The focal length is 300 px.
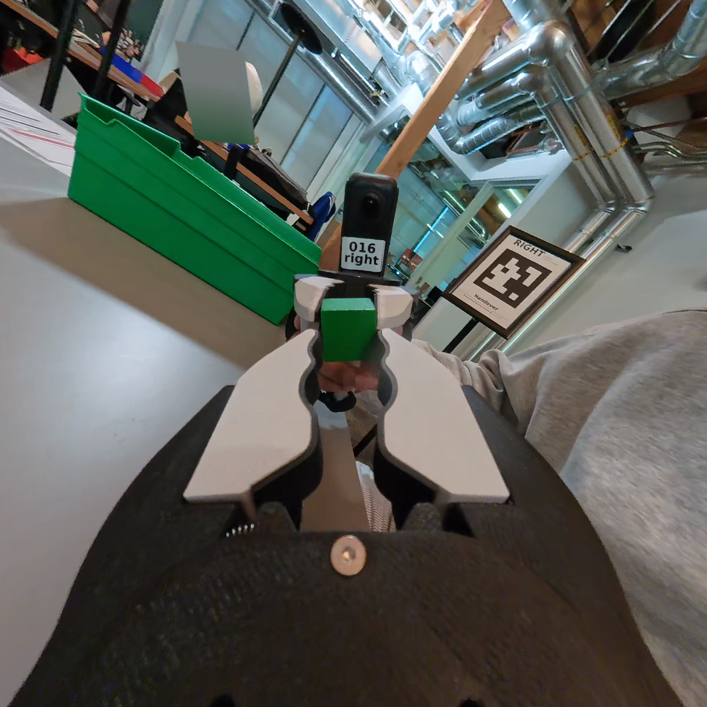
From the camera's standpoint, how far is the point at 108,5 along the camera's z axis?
951mm

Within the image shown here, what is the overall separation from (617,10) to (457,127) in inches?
57.94

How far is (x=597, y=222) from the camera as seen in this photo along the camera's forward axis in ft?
8.689

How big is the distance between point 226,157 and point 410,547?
184.7cm

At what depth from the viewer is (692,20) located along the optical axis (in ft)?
4.868

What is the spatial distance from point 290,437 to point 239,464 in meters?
0.013

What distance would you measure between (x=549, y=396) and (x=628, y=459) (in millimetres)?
93

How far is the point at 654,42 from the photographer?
7.286ft

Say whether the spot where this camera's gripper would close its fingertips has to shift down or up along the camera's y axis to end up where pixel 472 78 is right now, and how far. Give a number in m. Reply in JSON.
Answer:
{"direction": "up", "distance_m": 2.308}

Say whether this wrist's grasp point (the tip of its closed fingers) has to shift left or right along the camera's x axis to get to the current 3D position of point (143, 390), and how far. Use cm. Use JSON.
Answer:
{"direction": "left", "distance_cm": 13.5}

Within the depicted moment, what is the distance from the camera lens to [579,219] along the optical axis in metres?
2.885

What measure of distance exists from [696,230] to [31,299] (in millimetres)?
3499

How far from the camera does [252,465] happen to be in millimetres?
69

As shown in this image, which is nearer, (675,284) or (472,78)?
(675,284)

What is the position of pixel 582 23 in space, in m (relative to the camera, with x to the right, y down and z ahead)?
(1.806, -2.602, 2.341)

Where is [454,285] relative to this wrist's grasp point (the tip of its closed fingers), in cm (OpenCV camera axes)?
(32.2, -20.8, 79.9)

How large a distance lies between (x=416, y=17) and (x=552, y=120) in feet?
6.865

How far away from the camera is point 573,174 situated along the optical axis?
271.5 cm

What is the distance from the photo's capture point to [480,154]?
13.057ft

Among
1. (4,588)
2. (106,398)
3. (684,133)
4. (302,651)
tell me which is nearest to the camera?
(302,651)

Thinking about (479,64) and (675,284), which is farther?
(479,64)

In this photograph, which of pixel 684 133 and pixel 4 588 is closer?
pixel 4 588

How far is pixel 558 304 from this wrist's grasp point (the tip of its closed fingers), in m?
3.279

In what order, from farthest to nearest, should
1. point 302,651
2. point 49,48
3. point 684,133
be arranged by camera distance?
1. point 684,133
2. point 49,48
3. point 302,651

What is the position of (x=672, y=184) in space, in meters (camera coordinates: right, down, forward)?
(2.681, -1.421, 2.496)

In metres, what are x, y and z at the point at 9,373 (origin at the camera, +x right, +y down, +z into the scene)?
(-0.175, 0.010, 0.151)

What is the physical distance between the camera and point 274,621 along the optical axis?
0.043 m
